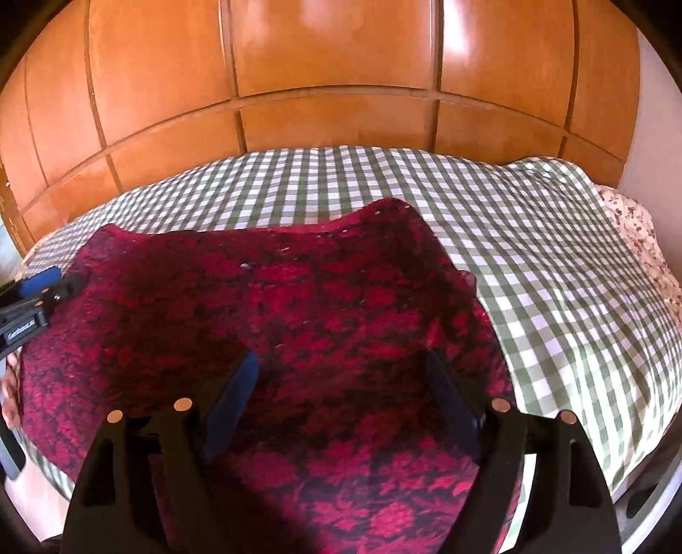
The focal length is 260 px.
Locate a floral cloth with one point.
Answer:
(635, 230)

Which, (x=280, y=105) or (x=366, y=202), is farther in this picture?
(x=280, y=105)

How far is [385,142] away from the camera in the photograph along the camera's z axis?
20.04 inches

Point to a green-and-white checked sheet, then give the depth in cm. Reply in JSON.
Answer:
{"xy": [554, 255], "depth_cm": 27.7}

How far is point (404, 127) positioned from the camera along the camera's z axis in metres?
0.48

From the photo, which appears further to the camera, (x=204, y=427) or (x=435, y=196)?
(x=435, y=196)

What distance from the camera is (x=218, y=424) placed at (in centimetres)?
6.8

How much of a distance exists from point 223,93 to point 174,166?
216mm

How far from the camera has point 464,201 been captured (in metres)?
0.35

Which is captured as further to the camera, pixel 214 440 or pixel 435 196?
pixel 435 196

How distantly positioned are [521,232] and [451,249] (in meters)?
0.16

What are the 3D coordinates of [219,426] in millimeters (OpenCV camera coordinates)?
(-39, 45, 68)

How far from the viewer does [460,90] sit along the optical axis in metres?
0.41

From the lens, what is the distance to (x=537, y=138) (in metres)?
0.46

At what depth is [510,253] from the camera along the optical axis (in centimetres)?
26.6

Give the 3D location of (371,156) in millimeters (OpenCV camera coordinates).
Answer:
(55, -234, 435)

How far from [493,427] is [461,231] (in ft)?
0.91

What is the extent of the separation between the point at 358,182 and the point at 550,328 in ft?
1.05

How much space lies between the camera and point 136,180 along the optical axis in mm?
493
